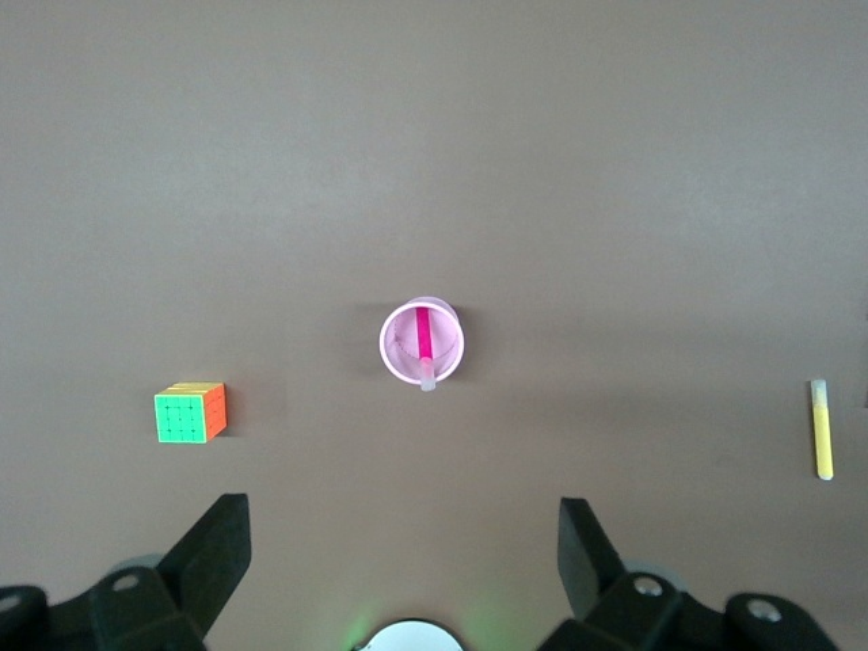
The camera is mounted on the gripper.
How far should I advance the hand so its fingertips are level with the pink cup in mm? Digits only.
424
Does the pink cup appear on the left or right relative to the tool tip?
left
